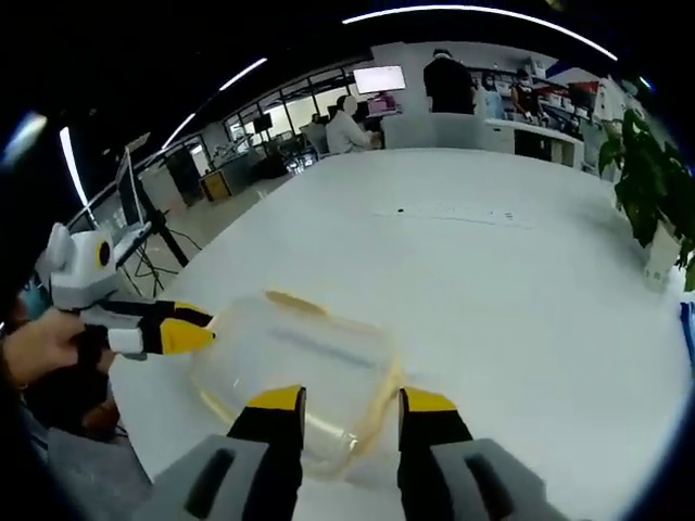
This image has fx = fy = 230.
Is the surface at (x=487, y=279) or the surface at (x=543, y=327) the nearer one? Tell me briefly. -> The surface at (x=543, y=327) is closer.
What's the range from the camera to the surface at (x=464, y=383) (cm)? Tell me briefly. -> Roughly 16.7 centimetres from the viewpoint.
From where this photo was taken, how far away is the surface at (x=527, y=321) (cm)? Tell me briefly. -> Maybe 18.7 centimetres.
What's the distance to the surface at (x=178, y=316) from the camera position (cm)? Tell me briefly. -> About 18.0 centimetres from the camera.
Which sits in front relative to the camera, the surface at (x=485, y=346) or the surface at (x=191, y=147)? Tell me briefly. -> Closer: the surface at (x=485, y=346)
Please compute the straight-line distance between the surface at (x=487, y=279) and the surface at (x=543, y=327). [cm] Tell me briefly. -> About 9.5 centimetres.
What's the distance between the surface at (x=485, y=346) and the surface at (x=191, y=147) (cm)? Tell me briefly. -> ~652.8 centimetres
